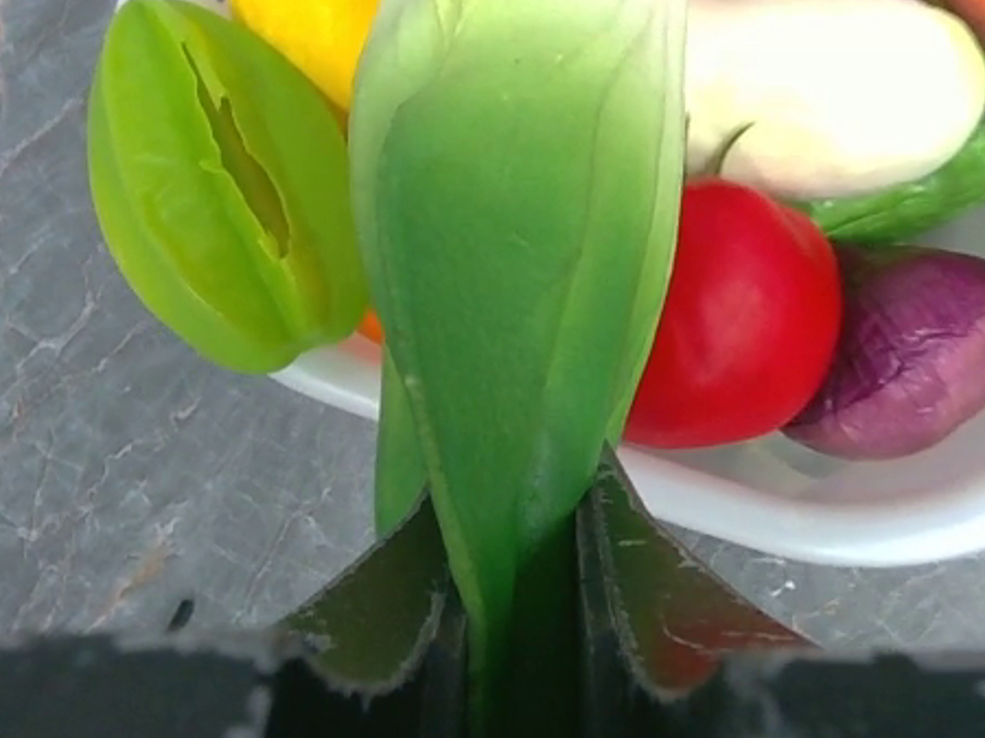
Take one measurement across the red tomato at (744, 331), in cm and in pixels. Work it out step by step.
True size ≈ 6.0 cm
Opposite edges: (717, 443), (775, 205)
Size in the image = sqrt((775 - 717)^2 + (443 - 205)^2) = 245 px
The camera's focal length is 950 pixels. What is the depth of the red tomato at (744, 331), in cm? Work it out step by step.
Distance = focal length * true size / size in the image = 950 * 6.0 / 245 = 23.3 cm
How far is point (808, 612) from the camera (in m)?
0.37
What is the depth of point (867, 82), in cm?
23.7
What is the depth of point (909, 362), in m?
0.25
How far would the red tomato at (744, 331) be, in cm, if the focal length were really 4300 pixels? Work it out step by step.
Distance = focal length * true size / size in the image = 4300 * 6.0 / 245 = 105.3 cm
